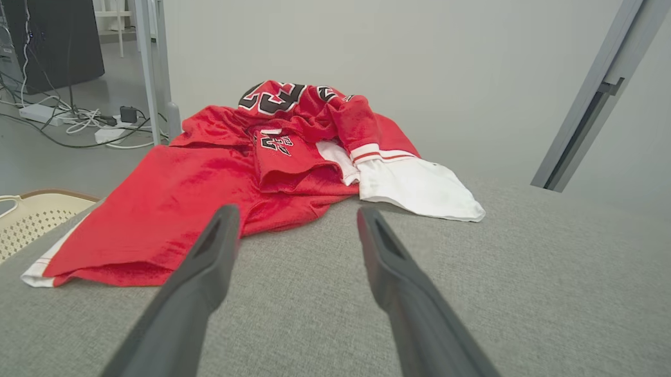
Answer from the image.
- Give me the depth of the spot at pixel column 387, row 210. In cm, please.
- The depth is 32.9 cm.
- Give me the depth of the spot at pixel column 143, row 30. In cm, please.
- The depth is 90.4 cm.
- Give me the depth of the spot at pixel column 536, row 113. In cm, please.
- The depth is 69.0 cm.
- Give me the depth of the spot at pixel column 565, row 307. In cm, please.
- The depth is 24.8 cm.
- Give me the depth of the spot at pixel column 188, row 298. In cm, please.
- The depth is 6.8 cm.
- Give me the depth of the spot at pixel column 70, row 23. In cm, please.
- The depth is 164.5 cm.
